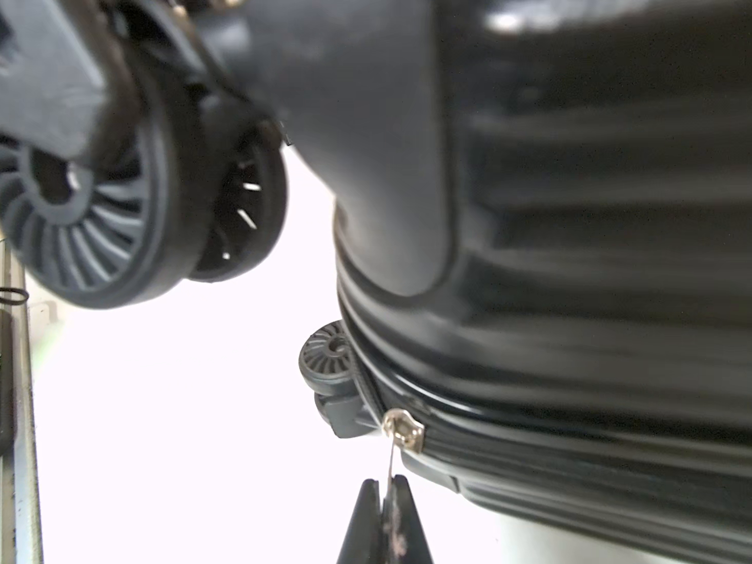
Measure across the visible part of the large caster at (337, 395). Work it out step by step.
Actual size ≈ 6.2 cm
Endpoints: (316, 332), (351, 437)
Size in pixels = √((351 - 316)² + (437 - 332)²) = 111 px
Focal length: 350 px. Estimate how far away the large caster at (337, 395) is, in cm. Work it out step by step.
Depth = focal length · actual size / size in pixels = 350 · 6.2 / 111 = 19.5 cm
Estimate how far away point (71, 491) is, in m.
0.23
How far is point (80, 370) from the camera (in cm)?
30.4
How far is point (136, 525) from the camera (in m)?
0.21
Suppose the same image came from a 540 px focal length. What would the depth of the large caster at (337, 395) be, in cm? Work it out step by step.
Depth = focal length · actual size / size in pixels = 540 · 6.2 / 111 = 30.2 cm
